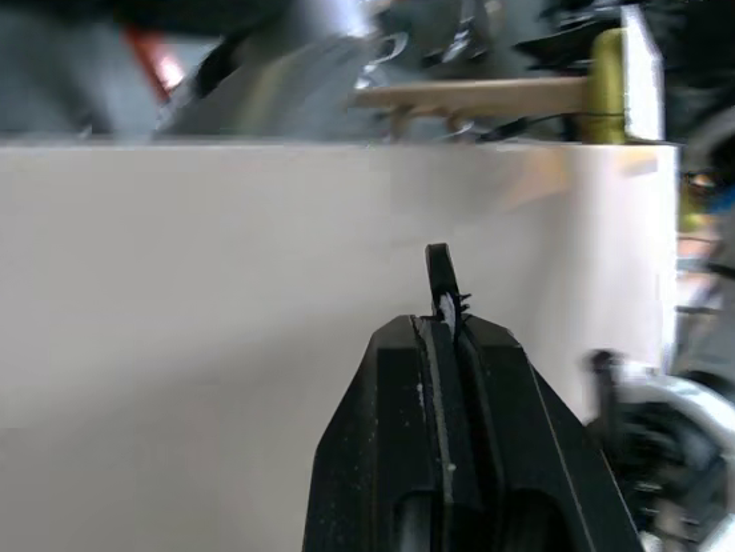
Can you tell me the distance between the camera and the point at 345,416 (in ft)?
0.22

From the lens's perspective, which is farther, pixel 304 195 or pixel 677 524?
pixel 677 524

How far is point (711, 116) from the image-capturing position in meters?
0.27

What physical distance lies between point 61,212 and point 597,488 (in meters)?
0.08

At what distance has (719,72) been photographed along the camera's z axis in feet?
0.87

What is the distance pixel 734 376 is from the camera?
9.04 inches

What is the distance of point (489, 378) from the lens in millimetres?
68

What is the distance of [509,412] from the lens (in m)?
0.06

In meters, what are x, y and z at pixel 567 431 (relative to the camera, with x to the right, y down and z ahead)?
(0.025, 0.019, 0.063)

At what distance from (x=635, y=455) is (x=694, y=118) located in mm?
193

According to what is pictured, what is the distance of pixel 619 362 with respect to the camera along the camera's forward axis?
0.20m

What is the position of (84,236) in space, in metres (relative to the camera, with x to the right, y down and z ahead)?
(-0.045, -0.006, 0.084)

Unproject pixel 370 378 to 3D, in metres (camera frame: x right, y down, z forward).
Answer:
(0.000, 0.014, 0.070)

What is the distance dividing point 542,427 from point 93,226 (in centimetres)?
7.4

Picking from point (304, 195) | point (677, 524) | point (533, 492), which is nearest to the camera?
point (533, 492)

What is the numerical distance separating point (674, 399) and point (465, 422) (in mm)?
189

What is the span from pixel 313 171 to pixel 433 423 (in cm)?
8.1

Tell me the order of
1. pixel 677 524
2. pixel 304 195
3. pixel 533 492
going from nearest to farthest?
pixel 533 492, pixel 304 195, pixel 677 524

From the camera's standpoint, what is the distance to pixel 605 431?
20.6 cm

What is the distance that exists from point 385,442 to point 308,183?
0.08 meters

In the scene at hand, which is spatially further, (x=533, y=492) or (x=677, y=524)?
(x=677, y=524)

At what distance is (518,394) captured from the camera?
0.07 m
